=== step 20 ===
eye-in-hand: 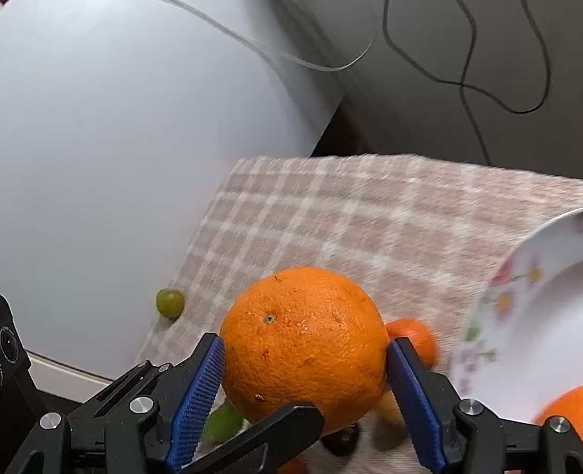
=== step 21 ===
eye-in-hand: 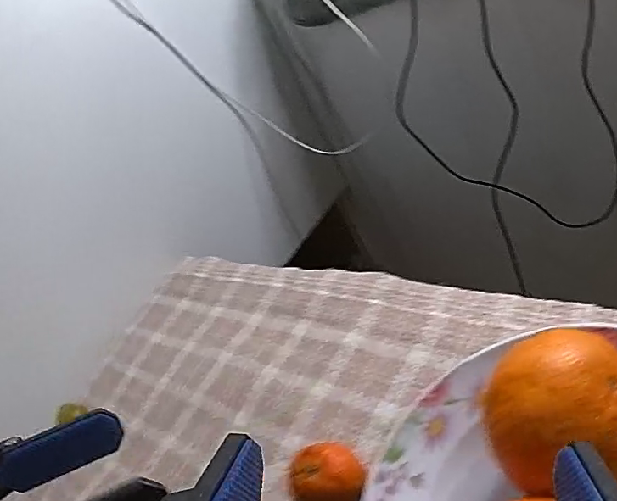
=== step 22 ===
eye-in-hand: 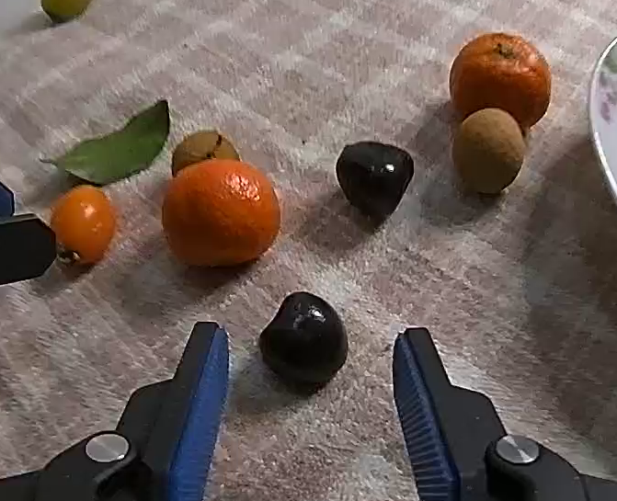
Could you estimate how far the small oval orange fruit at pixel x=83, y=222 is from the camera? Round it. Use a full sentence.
The camera's distance to the small oval orange fruit at pixel x=83, y=222 comes out to 19 cm.

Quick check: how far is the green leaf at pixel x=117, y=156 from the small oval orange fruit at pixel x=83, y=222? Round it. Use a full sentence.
Measured point to point, the green leaf at pixel x=117, y=156 and the small oval orange fruit at pixel x=83, y=222 are 5 cm apart.

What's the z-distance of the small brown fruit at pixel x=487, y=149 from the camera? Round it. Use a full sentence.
Relative to the camera, the small brown fruit at pixel x=487, y=149 sits at a depth of 18 cm.

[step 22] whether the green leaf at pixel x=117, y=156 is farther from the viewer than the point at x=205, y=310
Yes.

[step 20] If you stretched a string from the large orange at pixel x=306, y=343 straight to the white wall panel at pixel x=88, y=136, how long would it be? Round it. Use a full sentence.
The distance from the large orange at pixel x=306, y=343 to the white wall panel at pixel x=88, y=136 is 35 cm.

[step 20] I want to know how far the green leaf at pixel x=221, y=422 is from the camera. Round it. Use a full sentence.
The green leaf at pixel x=221, y=422 is at a depth of 23 cm.

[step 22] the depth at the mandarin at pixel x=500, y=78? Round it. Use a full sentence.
Relative to the camera, the mandarin at pixel x=500, y=78 sits at a depth of 19 cm.

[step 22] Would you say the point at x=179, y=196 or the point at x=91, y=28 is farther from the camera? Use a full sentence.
Comparing the point at x=179, y=196 with the point at x=91, y=28, the object at greater depth is the point at x=91, y=28.

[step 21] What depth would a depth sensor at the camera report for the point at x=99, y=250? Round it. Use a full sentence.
Looking through the camera, the point at x=99, y=250 is about 49 cm away.

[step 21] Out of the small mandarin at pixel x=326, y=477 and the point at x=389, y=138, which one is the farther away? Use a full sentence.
Out of the small mandarin at pixel x=326, y=477 and the point at x=389, y=138, the one further from the camera is the point at x=389, y=138.

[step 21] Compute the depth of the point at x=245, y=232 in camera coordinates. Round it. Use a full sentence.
Seen from the camera, the point at x=245, y=232 lies at a depth of 63 cm.

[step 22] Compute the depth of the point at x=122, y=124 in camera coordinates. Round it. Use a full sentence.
Looking through the camera, the point at x=122, y=124 is about 24 cm away.

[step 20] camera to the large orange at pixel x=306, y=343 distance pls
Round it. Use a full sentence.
The distance from the camera to the large orange at pixel x=306, y=343 is 11 cm.

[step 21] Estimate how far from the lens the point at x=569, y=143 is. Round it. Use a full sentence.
The camera's distance to the point at x=569, y=143 comes out to 49 cm.

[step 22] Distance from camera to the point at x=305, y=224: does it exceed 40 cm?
No.

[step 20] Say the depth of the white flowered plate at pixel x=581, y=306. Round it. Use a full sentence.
Looking through the camera, the white flowered plate at pixel x=581, y=306 is about 12 cm away.

